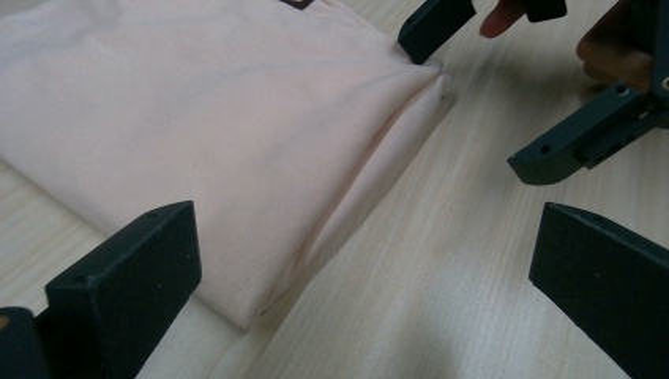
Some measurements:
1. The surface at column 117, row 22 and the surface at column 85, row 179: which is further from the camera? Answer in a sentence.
Ranking the surface at column 117, row 22 and the surface at column 85, row 179 by depth, the farther comes out as the surface at column 117, row 22.
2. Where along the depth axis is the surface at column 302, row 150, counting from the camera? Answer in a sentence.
From the look of it, the surface at column 302, row 150 is 156 millimetres from the camera.
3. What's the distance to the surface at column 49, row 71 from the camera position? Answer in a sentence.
The surface at column 49, row 71 sits 201 millimetres from the camera.
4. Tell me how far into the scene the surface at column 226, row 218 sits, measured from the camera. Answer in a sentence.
The z-distance from the camera to the surface at column 226, row 218 is 142 millimetres.
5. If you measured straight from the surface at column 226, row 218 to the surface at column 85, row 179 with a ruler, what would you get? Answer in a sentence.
The actual distance between the surface at column 226, row 218 and the surface at column 85, row 179 is close to 75 millimetres.
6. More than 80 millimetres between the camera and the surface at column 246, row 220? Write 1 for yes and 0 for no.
1
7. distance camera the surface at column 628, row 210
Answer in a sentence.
The estimated depth of the surface at column 628, row 210 from the camera is 160 millimetres.
